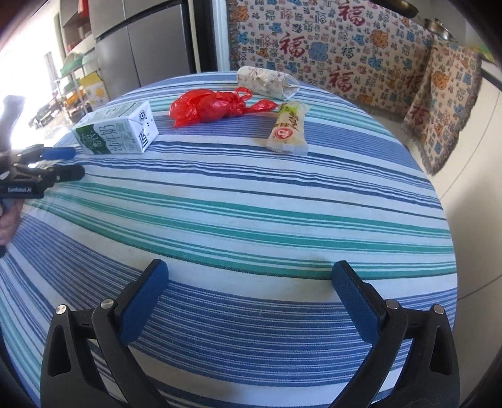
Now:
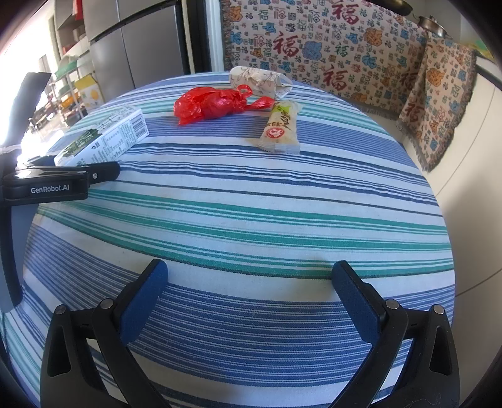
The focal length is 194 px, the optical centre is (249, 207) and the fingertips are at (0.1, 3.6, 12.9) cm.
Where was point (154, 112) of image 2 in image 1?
[161, 111]
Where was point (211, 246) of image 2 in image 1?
[219, 245]
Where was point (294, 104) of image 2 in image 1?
[302, 105]
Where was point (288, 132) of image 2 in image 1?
[296, 133]
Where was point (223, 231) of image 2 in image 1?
[231, 231]
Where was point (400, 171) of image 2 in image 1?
[405, 174]
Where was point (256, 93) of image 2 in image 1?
[263, 93]
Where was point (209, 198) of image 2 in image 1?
[217, 197]
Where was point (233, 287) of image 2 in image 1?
[241, 286]
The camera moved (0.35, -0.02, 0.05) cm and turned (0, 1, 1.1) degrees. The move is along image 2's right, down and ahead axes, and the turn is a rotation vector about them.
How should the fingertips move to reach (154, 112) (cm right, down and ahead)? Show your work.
In image 1: (161, 111)
Lens distortion: too large to triangulate
Estimated depth ≈ 24.6 cm
Right of the camera ≈ -14.4 cm
Down from the camera ≈ -14.4 cm
Offset = (right, down, depth) - fingertips = (-14.4, -14.4, 24.6) - (0.1, 3.6, 12.9) = (-14.5, -18.0, 11.7) cm
Between the fingers? no
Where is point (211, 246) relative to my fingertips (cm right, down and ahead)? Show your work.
In image 1: (219, 245)
Lens distortion: small
Corrected for the turn = (219, 245) rotated by (0, -1, -1.1) degrees = (216, 246)
Disparity in x = 216 - 211 = 5 px, too small to triangulate
Estimated depth ≈ 12.5 cm
Right of the camera = (x - centre x) * depth / focal length = (211 - 249) * 12.5 / 194 = -2.4 cm
Down from the camera = (y - centre y) * depth / focal length = (246 - 207) * 12.5 / 194 = 2.5 cm
Offset = (right, down, depth) - fingertips = (-2.4, 2.5, 12.5) - (0.1, 3.6, 12.9) = (-2.5, -1.1, -0.4) cm
Between the fingers? maybe
